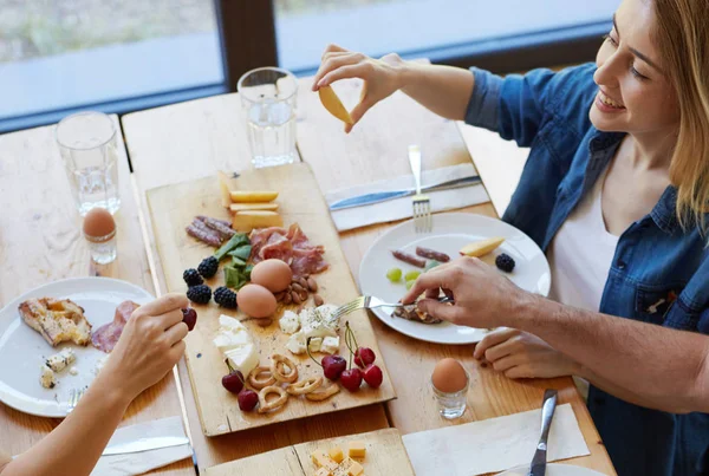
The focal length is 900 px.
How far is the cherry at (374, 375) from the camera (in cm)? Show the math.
Opposite edges: (373, 364), (373, 388)
Actual size parallel to the image plane ~ 4.7 cm
Apparent size = 388 - 364 = 24 px
Depth = focal length * actual size / apparent size = 900 * 4.7 / 24 = 176.2 cm
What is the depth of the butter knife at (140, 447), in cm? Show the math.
Opposite edges: (103, 451), (188, 438)
Actual size parallel to the image plane ~ 15.9 cm
Apparent size = sqrt((188 - 103)**2 + (451 - 438)**2) = 86 px
Depth = focal length * actual size / apparent size = 900 * 15.9 / 86 = 166.4 cm
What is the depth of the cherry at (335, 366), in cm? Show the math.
Opposite edges: (334, 354), (334, 381)
Actual size parallel to the image plane ~ 5.0 cm
Apparent size = 381 - 354 = 27 px
Depth = focal length * actual size / apparent size = 900 * 5.0 / 27 = 166.7 cm
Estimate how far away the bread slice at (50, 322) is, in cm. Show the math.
Opposite edges: (23, 322), (89, 322)
Actual size parallel to the image plane ~ 13.5 cm
Apparent size = 89 - 23 = 66 px
Depth = focal length * actual size / apparent size = 900 * 13.5 / 66 = 184.1 cm
